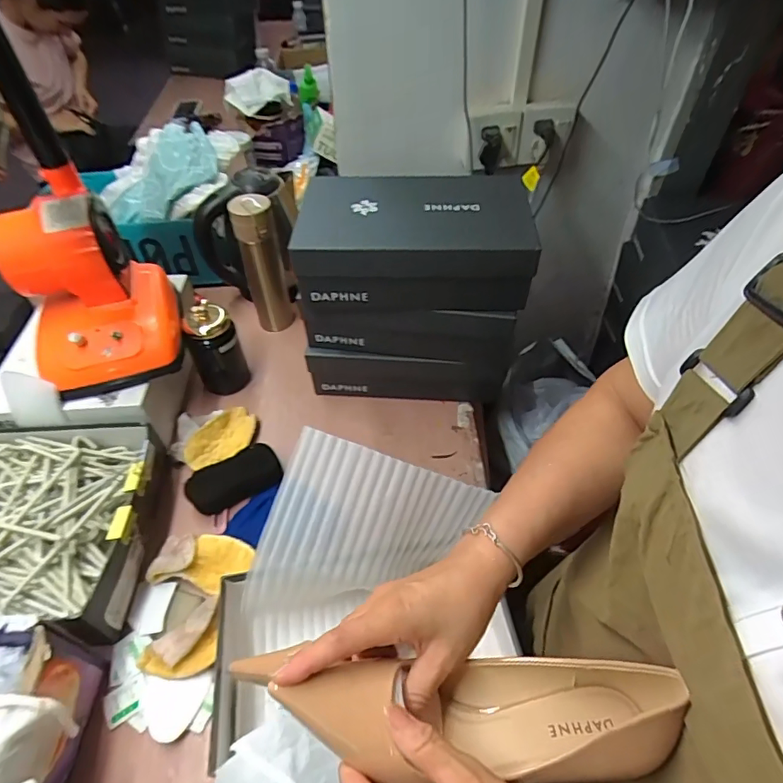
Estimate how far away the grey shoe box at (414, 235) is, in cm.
68.0
